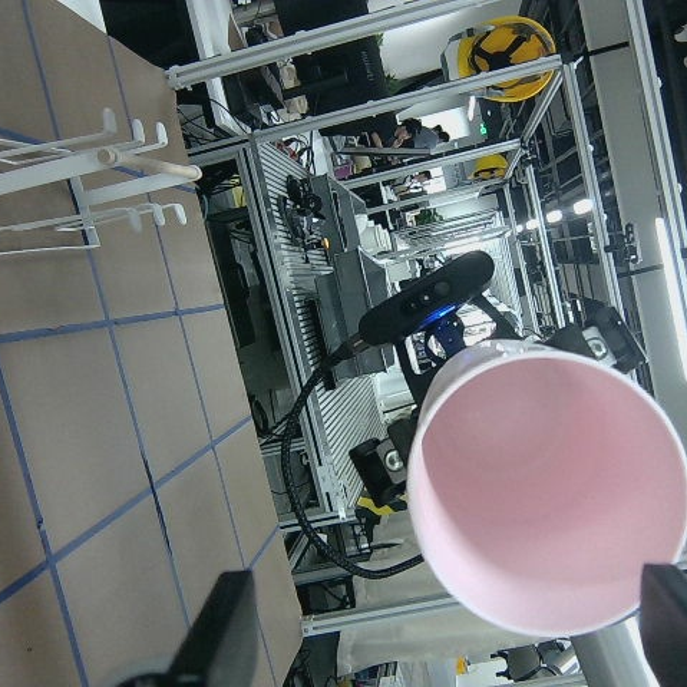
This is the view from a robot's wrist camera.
Input: How far away is the small pale pink plastic tumbler from the hand's fingertips?
A. 93 mm B. 145 mm
Output: B
